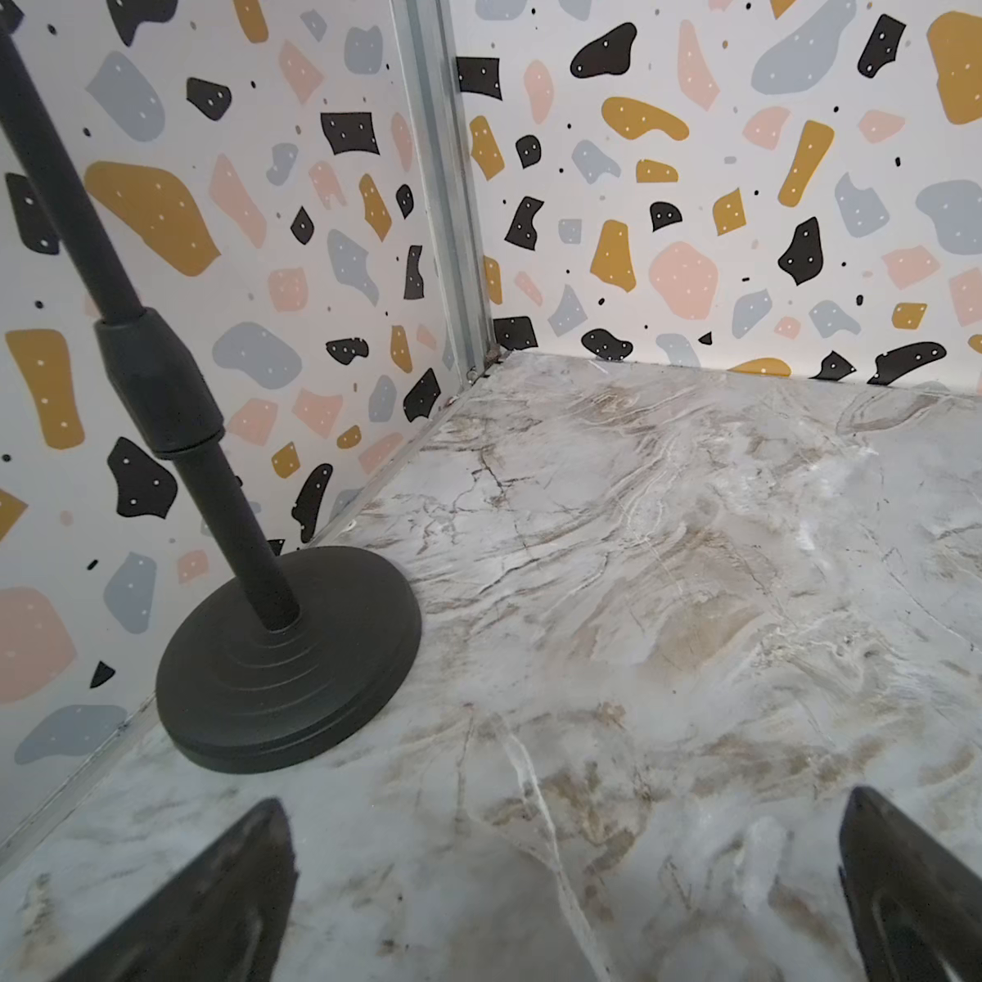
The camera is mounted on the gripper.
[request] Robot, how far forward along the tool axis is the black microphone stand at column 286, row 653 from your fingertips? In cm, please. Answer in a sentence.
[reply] Depth-wise, along the approach, the black microphone stand at column 286, row 653 lies in front of the fingers by 13.4 centimetres.
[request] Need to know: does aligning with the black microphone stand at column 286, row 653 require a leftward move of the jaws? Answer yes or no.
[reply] yes
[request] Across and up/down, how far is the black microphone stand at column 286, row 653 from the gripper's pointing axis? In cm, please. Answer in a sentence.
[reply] In the gripper's own frame, pointing the fingers straight at the black microphone stand at column 286, row 653 calls for a shift of 12.5 centimetres to the left and 7.9 centimetres down.
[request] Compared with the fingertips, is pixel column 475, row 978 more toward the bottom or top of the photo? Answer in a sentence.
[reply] Pixel column 475, row 978 is closer to the bottom edge than the fingertips.
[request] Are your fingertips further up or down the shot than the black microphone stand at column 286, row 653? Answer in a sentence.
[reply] In the shot, the fingertips appear further down.
